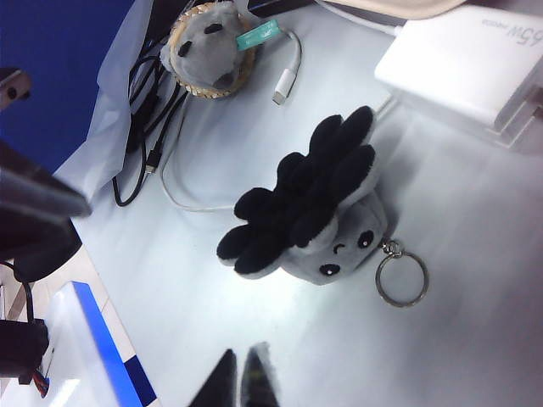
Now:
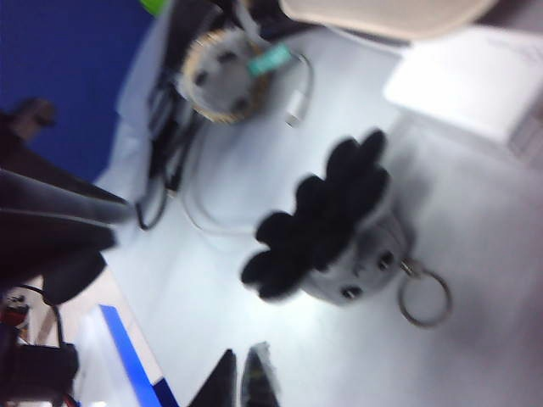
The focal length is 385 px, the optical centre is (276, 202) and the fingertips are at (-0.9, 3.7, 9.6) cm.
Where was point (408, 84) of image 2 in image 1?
[399, 62]
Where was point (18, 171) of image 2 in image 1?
out of view
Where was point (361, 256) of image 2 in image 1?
[341, 234]
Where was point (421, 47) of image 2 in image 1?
[414, 24]
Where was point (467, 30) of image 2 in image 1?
[462, 10]
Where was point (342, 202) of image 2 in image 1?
[324, 178]
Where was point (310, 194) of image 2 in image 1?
[291, 170]
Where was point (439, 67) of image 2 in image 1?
[432, 46]
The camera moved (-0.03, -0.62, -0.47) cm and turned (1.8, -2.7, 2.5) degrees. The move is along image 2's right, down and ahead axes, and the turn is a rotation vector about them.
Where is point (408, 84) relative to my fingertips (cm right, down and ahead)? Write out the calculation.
In image 1: (399, 62)
Lens distortion: small
Corrected for the turn = (399, 62) rotated by (-1.8, 2.7, -2.5) degrees = (412, 68)
Disparity in y = 68 − 84 = -16 px
Pixels from centre = 68 − 202 = -134 px
Depth = (focal length × move down − pixels from centre × move ahead) ÷ disparity = (385 × (-0.62) − (-134) × (-0.47)) ÷ (-16) = (-238.7 − 62.98) ÷ (-16) = -301.68 ÷ (-16) = 18.9 cm
Right of the camera = (x − centre x) × depth ÷ focal length = (408 − 276) × 18.9 ÷ 385 = 6.5 cm
Down from the camera = (y − centre y) × depth ÷ focal length = (84 − 202) × 18.9 ÷ 385 = -5.8 cm
Offset = (right, down, depth) − fingertips = (6.5, -5.8, 18.9) − (-0.9, 3.7, 9.6) = (7.4, -9.5, 9.3) cm
Would closing now pinch that exact spot? no
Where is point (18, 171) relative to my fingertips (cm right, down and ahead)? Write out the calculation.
In image 1: out of view, so can't triangulate
Estimated depth ≈ 16.1 cm
Right of the camera = (x − centre x) × depth ÷ focal length = (18 − 276) × 16.1 ÷ 385 = -10.8 cm
Down from the camera = (y − centre y) × depth ÷ focal length = (171 − 202) × 16.1 ÷ 385 = -1.3 cm
Offset = (right, down, depth) − fingertips = (-10.8, -1.3, 16.1) − (-0.9, 3.7, 9.6) = (-9.9, -5.0, 6.5) cm
Would closing now pinch that exact spot? no
